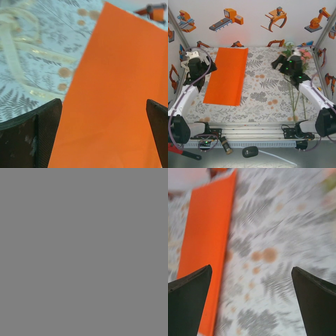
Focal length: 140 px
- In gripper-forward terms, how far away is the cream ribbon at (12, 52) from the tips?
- ~18.6 centimeters.
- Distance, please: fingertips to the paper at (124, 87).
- ~24.1 centimeters.
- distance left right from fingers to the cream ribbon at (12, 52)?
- Left by 22.1 centimeters.
